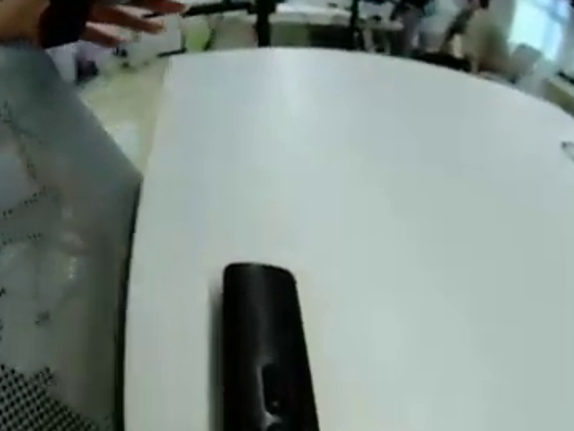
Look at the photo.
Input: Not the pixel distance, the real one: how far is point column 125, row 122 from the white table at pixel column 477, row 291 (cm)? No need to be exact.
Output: 235 centimeters.
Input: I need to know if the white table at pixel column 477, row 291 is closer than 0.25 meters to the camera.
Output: Yes.
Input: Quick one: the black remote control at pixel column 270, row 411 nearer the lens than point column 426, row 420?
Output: Yes.
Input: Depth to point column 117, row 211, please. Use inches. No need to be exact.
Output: 9 inches.
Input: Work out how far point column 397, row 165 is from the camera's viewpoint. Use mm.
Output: 295 millimeters.
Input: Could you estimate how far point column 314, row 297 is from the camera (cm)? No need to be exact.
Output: 17 centimeters.
